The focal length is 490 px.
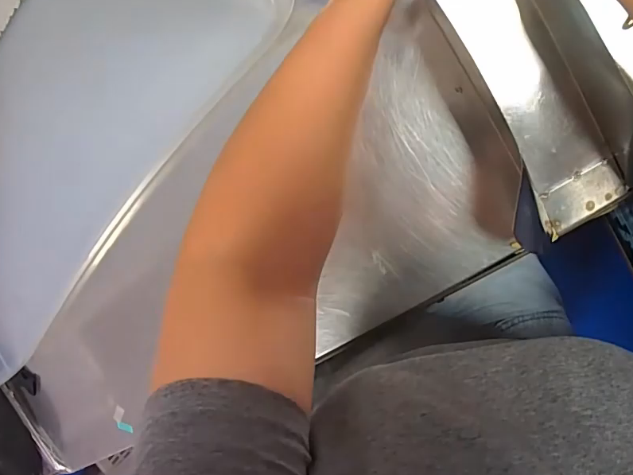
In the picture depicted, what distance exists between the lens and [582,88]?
1.114ft

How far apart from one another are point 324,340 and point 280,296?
20.2 centimetres

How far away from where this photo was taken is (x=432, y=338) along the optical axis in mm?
438

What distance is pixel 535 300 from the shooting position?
0.455 m

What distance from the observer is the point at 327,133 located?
281 mm

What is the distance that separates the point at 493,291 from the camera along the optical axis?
45.4 centimetres

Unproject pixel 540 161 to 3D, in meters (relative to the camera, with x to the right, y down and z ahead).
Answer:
(0.182, -0.062, 0.366)

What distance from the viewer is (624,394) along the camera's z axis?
0.674ft

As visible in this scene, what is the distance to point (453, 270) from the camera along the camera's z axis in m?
0.414

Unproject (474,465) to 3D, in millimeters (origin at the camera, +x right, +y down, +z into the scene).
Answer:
(70, 111, 208)

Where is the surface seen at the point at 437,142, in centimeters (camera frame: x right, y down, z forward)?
(9.9, -7.9, 39.1)

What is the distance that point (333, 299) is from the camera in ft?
1.466

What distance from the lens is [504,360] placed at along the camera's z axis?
0.874ft

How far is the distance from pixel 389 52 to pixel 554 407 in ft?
0.998

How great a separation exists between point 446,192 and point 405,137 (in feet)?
0.190
